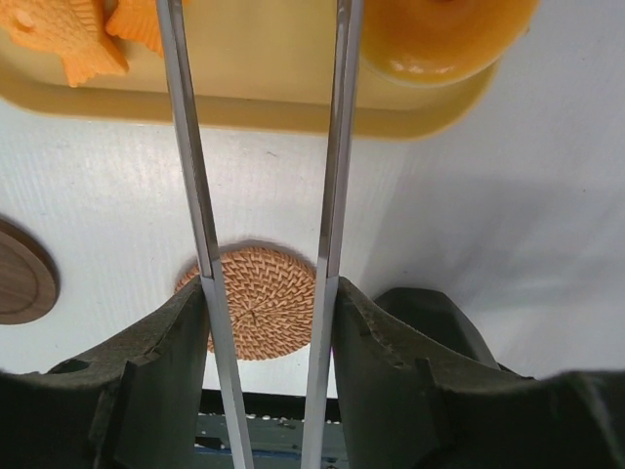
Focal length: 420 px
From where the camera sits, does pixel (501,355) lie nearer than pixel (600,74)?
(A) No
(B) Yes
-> A
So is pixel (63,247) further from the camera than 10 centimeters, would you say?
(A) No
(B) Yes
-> B
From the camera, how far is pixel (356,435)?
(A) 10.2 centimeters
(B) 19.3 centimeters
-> A
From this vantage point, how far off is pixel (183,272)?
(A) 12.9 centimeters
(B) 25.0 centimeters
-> B
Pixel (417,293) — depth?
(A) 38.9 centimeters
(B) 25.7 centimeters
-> B
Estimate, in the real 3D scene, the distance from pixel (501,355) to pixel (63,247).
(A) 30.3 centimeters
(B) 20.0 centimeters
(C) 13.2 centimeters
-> A
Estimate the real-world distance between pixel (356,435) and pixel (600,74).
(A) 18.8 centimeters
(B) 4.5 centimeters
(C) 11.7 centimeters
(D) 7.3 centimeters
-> A
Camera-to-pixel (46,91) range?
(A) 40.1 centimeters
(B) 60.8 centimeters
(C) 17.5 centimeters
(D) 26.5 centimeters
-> C
